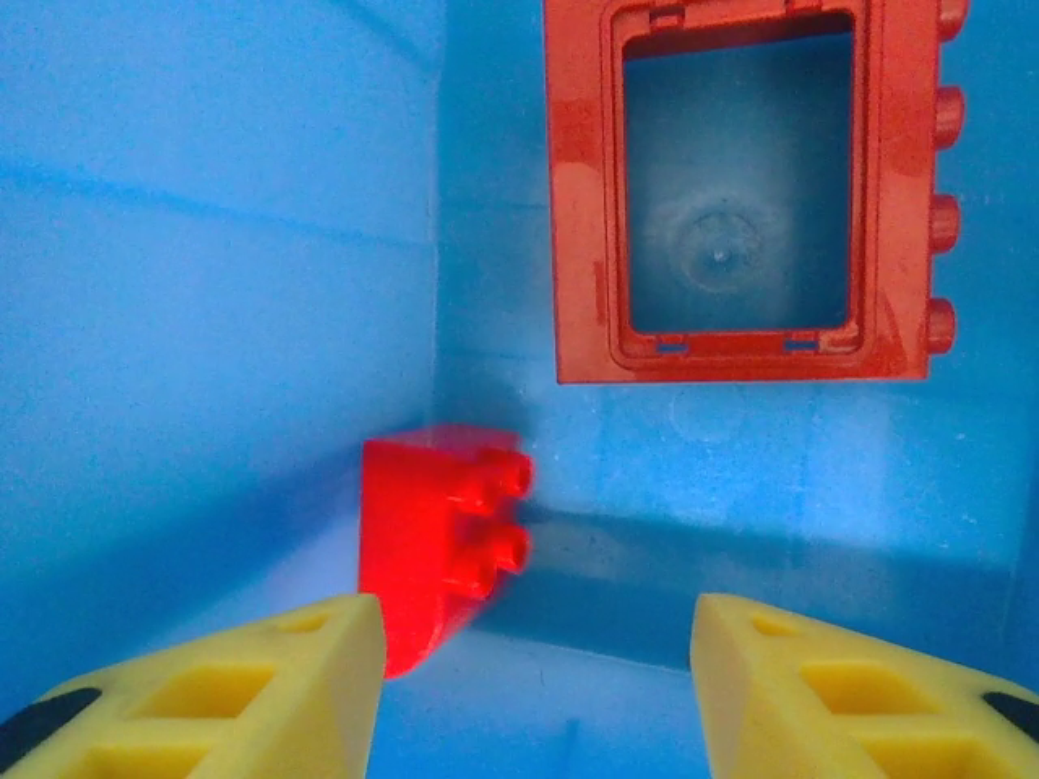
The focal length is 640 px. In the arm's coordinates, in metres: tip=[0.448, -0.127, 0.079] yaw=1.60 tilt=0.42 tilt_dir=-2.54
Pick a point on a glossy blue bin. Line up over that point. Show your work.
Glossy blue bin: pixel (211, 325)
Spot straight below the gripper: (591, 522)
Gap right in the picture ~ -0.039 m
Gap up in the picture ~ 0.044 m
Picture right, in the arm's axes = (cos(yaw), sin(yaw)) = (cos(1.60), sin(1.60)) = (-0.029, 1.000)
Picture up, in the arm's axes = (-sin(yaw), cos(yaw)) = (-1.000, -0.029)
Move = gap right * picture right + gap up * picture up = -0.039 * (-0.029, 1.000) + 0.044 * (-1.000, -0.029) = (-0.043, -0.040) m
New position = tip + move = (0.448, -0.127) + (-0.043, -0.040) = (0.405, -0.167) m
Length of the move = sqrt((-0.043)**2 + (-0.040)**2) = 0.059 m
Lined up to begin with (within 0.02 m)? 0.059 >= 0.02, so no
